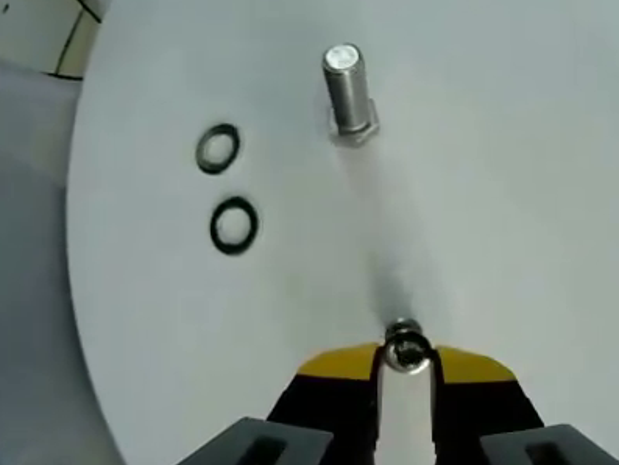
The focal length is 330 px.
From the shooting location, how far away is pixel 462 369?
0.084 meters

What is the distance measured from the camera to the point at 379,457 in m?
0.158

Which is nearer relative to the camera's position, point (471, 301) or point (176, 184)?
point (471, 301)

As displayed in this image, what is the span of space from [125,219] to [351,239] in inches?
6.67

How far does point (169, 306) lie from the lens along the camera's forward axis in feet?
0.663

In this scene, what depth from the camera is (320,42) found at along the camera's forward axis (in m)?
0.211

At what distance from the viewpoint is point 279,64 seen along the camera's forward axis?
215mm

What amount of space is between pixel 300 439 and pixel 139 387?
0.200m

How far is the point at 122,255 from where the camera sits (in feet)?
0.716

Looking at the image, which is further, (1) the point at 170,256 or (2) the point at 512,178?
(1) the point at 170,256

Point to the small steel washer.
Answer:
(406, 347)

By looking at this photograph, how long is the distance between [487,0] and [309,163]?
198mm

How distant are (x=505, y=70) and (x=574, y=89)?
0.185 feet

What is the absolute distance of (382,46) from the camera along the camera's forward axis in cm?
20.0

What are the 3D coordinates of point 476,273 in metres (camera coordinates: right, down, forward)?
(0.089, 0.024, 0.163)

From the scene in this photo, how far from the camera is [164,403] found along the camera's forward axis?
0.634ft

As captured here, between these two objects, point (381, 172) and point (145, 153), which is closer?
point (381, 172)

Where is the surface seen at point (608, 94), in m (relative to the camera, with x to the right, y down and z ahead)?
(0.217, -0.103, 0.154)
